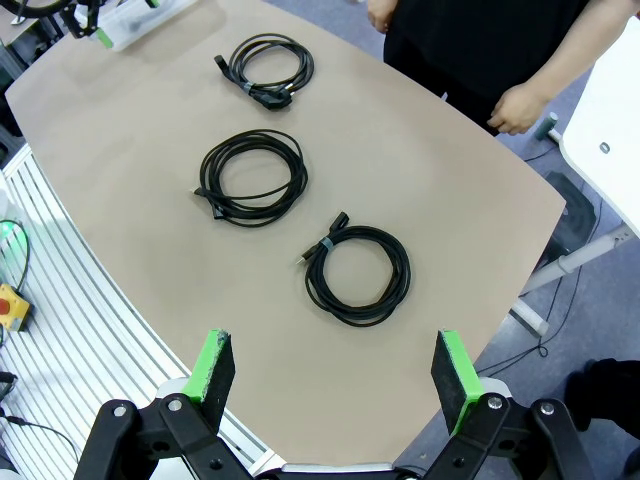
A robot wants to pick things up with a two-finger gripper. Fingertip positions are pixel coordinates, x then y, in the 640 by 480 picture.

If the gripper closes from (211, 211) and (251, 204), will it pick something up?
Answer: No

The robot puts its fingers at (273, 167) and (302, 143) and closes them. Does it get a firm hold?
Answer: Yes

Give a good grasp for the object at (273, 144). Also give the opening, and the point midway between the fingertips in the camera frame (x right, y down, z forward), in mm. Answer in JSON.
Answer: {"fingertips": [[190, 199], [226, 185]], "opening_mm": 59, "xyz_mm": [-168, -86, 522]}

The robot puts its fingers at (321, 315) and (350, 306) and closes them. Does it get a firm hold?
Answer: No

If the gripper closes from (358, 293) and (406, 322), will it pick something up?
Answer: Yes

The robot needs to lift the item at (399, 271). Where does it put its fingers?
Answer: [[372, 285], [413, 306]]

